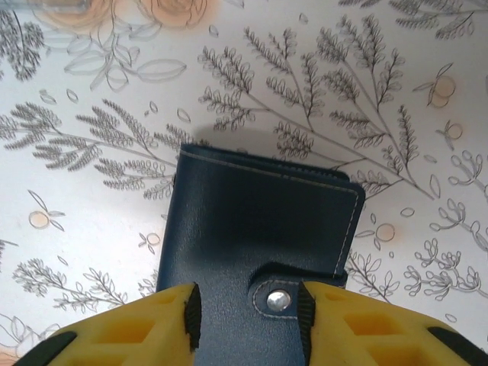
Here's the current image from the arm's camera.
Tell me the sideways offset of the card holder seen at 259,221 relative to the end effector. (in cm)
right by 0.4
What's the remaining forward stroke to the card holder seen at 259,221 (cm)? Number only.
2.8
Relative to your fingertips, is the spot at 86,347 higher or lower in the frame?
lower
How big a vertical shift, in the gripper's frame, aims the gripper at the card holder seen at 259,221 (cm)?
up by 1.0
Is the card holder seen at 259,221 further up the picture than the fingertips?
yes
